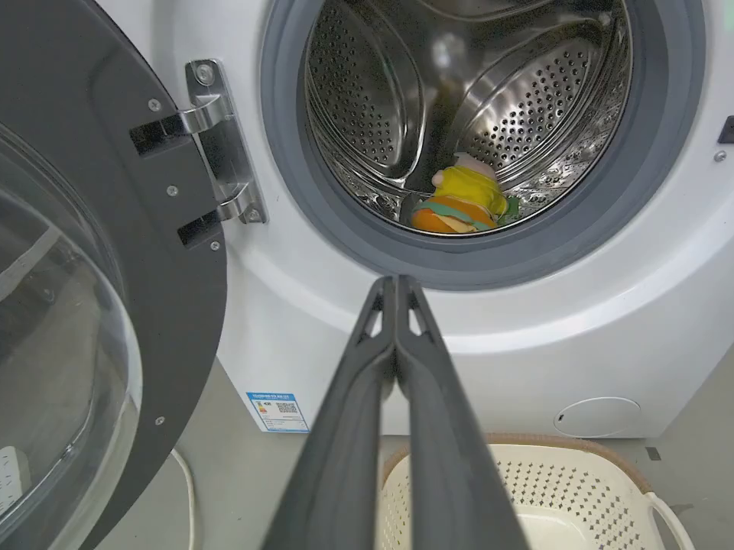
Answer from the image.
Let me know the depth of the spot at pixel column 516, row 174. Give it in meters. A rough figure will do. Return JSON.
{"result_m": 0.65}

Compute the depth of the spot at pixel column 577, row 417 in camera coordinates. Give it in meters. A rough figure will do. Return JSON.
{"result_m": 0.49}

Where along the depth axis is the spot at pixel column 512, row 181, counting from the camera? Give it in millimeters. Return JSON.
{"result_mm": 645}

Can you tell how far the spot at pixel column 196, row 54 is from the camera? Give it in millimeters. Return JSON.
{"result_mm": 282}

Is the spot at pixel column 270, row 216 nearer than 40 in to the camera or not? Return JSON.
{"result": true}

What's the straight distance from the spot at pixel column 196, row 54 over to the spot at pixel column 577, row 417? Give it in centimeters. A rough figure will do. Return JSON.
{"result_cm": 59}

